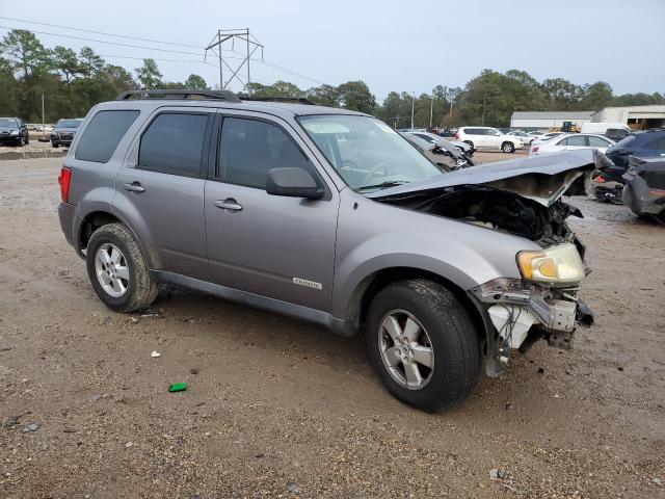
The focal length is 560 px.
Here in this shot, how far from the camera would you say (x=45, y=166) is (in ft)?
62.4

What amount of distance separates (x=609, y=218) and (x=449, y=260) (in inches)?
351

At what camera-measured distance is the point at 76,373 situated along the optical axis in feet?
12.7

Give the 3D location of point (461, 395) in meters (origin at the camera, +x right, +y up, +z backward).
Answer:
(0.75, -0.85, -3.24)

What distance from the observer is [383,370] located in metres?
3.57

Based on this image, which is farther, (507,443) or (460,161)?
(460,161)

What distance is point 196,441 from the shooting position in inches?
122

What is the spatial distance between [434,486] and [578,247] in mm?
2053

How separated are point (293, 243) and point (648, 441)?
241cm

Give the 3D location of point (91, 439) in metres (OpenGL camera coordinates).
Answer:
(-1.34, -1.05, -3.11)

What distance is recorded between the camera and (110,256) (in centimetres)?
493

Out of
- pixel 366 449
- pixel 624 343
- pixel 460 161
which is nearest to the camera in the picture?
pixel 366 449

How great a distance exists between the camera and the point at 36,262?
6707mm

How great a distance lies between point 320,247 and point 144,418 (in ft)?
4.86

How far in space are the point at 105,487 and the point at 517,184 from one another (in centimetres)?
275

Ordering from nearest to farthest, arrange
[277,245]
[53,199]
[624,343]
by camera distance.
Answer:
[277,245] → [624,343] → [53,199]

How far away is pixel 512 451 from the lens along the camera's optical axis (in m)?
3.06

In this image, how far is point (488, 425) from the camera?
10.9ft

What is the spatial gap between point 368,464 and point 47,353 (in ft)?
8.76

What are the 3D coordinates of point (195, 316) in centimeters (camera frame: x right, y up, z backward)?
(-122, -60, -501)

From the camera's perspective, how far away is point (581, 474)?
287 centimetres

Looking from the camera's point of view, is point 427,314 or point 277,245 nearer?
point 427,314

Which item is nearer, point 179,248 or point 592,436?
point 592,436
